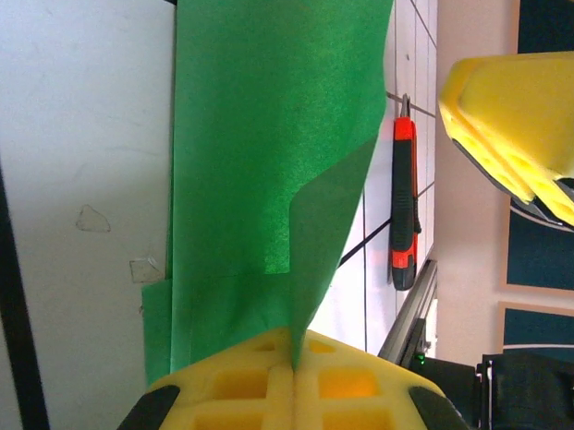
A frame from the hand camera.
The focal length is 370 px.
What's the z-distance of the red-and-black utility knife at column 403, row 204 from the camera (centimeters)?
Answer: ~30.2 centimeters
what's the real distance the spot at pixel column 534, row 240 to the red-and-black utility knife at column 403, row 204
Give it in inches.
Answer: ~16.3 inches
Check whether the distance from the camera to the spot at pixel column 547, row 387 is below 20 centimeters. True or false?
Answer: False
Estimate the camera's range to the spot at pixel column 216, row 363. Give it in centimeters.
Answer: ~7.3 centimeters
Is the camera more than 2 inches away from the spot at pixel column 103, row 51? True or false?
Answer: True
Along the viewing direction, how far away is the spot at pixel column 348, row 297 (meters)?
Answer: ~0.216 meters
